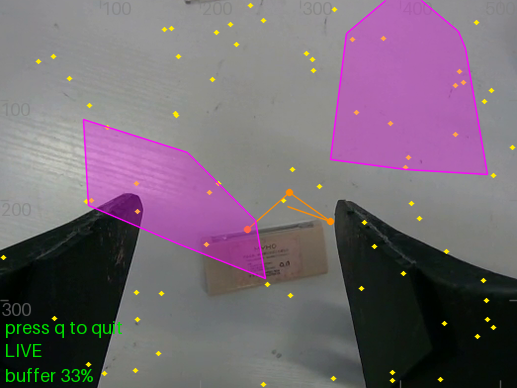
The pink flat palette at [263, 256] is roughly 44 millimeters across.
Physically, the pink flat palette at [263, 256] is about 106 millimeters in length.
